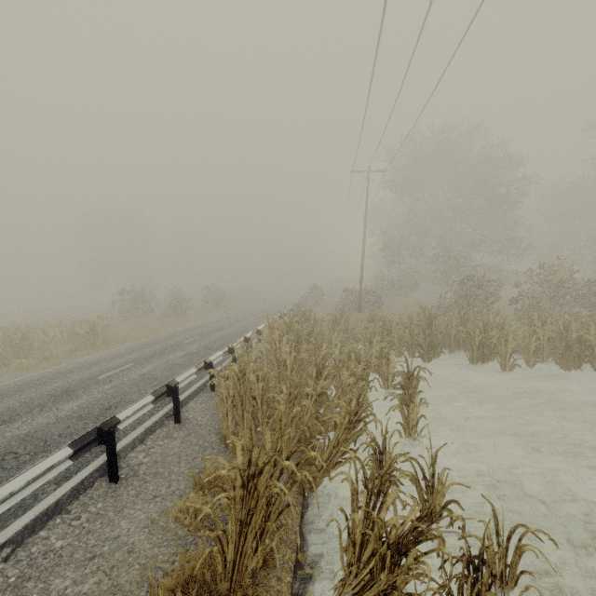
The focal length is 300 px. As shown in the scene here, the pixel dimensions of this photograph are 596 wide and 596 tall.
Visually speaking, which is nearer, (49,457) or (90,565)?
(90,565)

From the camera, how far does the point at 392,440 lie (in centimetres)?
716

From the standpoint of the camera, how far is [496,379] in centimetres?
1001

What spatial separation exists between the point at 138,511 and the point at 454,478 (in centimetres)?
548

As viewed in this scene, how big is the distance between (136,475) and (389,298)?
3489 centimetres

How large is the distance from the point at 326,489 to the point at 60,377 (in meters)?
10.1

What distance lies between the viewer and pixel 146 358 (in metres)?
12.3

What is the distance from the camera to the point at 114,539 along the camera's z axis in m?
3.74

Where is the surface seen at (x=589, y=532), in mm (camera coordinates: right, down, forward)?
(4290, 3442, 4379)

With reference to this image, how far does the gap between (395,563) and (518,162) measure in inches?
1269

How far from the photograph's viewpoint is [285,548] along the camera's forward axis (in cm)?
363

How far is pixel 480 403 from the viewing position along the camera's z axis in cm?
861

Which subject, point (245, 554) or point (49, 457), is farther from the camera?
point (49, 457)

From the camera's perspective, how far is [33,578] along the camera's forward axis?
3279 mm

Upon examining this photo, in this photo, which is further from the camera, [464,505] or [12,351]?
[12,351]

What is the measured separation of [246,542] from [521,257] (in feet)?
100

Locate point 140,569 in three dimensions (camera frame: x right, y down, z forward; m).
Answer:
(-1.76, 3.03, 3.32)

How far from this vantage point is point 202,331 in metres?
19.5

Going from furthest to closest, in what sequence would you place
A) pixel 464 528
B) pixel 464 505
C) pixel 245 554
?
pixel 464 505 > pixel 464 528 > pixel 245 554

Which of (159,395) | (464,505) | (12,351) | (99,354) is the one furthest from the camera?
(12,351)

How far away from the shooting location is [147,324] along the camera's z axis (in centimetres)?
2517
